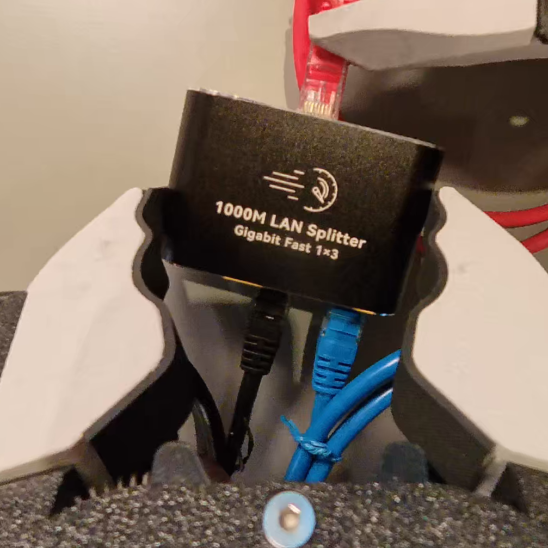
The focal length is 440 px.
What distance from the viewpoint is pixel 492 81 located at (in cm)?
16.1

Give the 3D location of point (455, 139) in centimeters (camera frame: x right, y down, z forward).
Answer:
(7.1, -5.4, 16.3)

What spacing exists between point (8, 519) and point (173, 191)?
84 millimetres

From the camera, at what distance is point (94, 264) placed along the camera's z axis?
96 millimetres

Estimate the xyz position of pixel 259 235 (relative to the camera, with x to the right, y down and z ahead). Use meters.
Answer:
(-0.004, -0.012, 0.122)

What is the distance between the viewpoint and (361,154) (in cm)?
11.6

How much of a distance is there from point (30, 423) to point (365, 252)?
85 mm

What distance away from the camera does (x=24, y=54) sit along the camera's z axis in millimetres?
149

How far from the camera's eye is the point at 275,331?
0.437ft

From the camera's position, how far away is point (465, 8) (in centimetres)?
8.9

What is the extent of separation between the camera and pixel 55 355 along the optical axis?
77mm

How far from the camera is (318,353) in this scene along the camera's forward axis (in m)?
0.132

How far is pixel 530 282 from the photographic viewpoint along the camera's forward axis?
88 mm

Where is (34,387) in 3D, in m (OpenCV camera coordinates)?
(-0.037, 0.017, 0.073)
